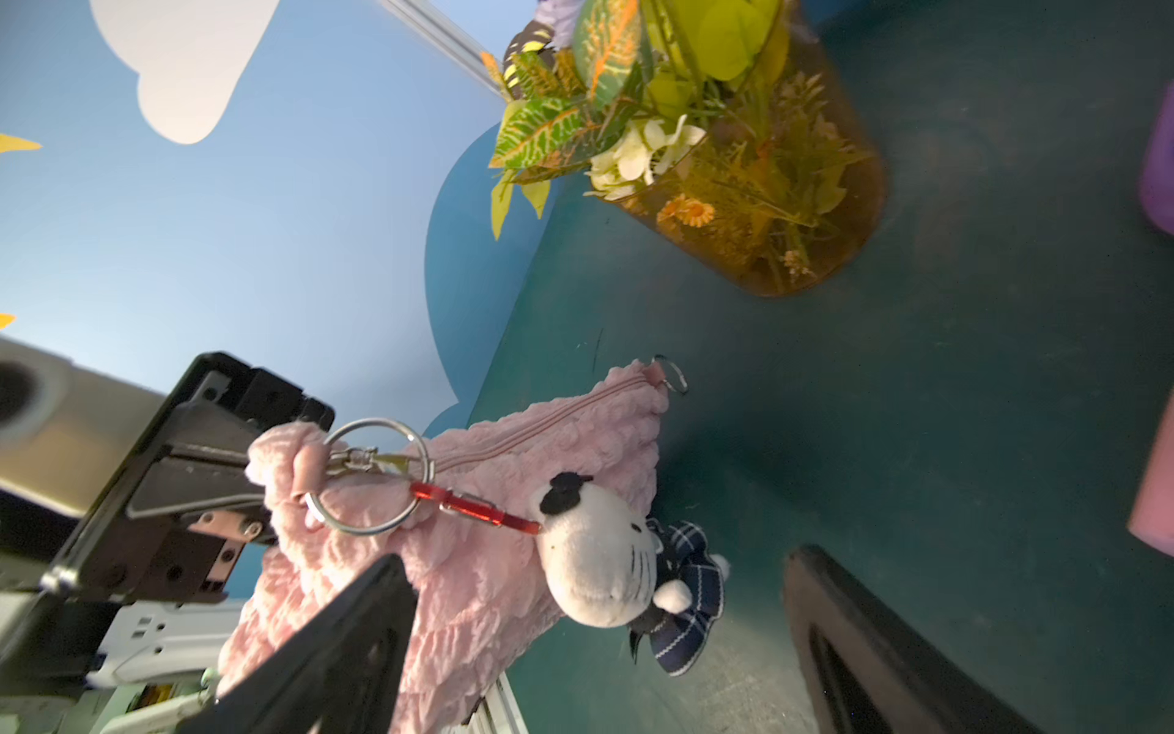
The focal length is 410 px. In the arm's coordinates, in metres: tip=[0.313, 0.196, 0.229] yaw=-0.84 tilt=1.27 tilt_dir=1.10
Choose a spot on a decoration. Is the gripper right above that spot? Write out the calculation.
Decoration: pixel (601, 566)
Spot straight below the gripper: (918, 631)
Gap right in the picture ≈ -0.055 m
Gap up in the picture ≈ 0.015 m
Picture right, in the arm's axes = (cos(yaw), sin(yaw)) = (cos(-0.84), sin(-0.84)) = (0.667, -0.745)
Picture up, in the arm's axes = (-sin(yaw), cos(yaw)) = (0.745, 0.667)
Move = gap right × picture right + gap up × picture up = -0.055 × (0.667, -0.745) + 0.015 × (0.745, 0.667) = (-0.026, 0.051) m
Goal = tip + move = (0.313, 0.196) + (-0.026, 0.051) = (0.287, 0.247) m
Distance to move = √((-0.026)² + 0.051²) = 0.057 m
Lined up (within 0.02 m)? 0.057 ≥ 0.02, so no
